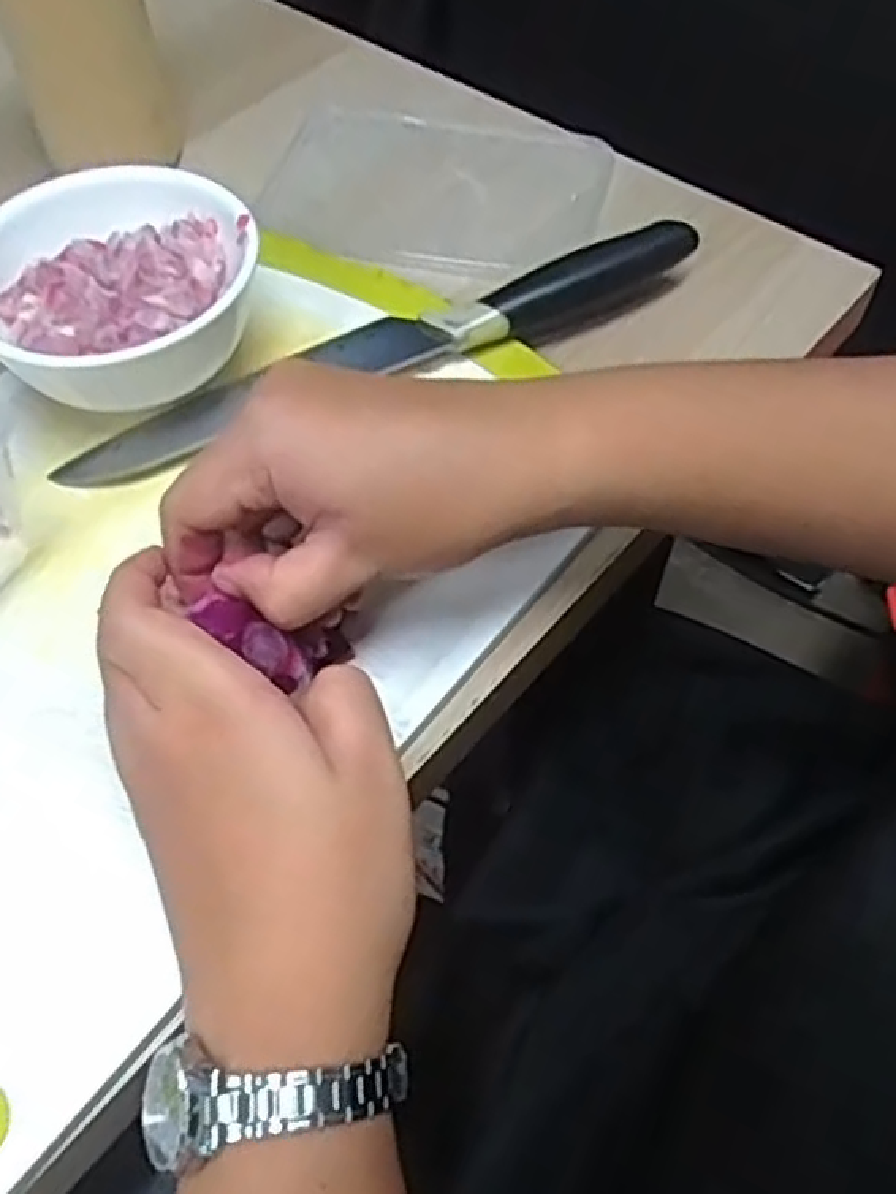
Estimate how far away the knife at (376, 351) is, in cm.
41.3
